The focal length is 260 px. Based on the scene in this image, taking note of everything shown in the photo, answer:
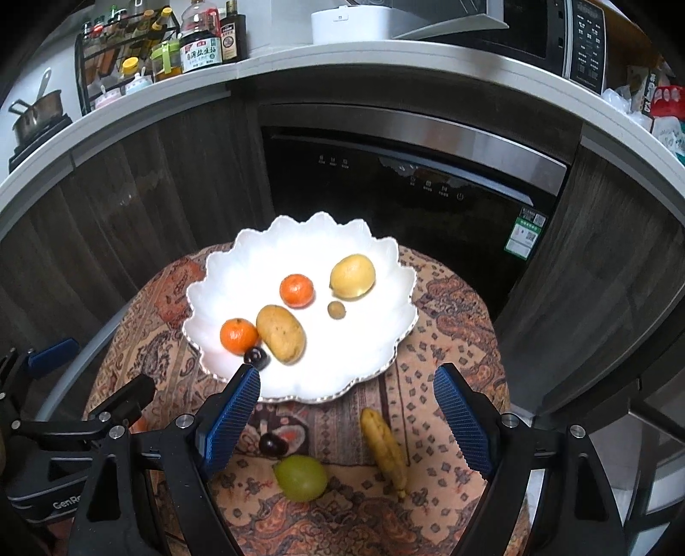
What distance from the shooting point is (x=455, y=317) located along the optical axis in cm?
34.5

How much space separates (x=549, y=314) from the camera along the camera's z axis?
39.0 centimetres

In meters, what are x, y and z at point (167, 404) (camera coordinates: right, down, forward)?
(-0.226, 0.140, 0.256)

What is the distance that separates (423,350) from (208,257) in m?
0.315

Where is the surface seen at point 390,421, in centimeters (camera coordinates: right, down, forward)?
(4.8, 13.6, 25.7)

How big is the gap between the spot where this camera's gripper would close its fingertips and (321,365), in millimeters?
178

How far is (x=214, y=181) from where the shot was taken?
50.7 cm

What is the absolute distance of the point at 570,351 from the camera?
0.396 m

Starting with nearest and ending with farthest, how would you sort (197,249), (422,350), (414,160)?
(422,350) < (414,160) < (197,249)

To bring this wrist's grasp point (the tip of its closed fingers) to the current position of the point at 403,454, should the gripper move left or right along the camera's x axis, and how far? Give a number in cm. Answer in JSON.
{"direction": "right", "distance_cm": 5.8}

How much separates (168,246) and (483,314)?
618 millimetres

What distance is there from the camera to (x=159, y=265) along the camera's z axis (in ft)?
1.557

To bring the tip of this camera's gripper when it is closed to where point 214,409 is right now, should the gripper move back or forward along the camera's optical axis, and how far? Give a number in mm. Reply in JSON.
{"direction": "back", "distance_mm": 50}

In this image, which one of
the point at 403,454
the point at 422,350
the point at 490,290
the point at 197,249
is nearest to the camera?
the point at 403,454

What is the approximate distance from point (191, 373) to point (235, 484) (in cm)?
15.6

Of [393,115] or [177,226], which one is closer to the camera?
[393,115]

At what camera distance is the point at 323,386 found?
0.258 m

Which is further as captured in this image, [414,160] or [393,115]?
[414,160]

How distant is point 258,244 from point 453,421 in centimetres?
36.1

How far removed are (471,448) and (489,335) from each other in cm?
29.3

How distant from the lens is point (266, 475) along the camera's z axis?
0.708 ft

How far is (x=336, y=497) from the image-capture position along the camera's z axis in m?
0.203

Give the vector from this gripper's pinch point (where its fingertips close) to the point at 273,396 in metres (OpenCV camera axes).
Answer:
(-0.066, 0.055, 0.089)

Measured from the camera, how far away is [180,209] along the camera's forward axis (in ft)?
1.530

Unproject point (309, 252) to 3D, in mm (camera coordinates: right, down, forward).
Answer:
(-56, -64, 395)

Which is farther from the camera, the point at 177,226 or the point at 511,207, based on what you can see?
the point at 177,226

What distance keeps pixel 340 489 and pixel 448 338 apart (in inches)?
8.84
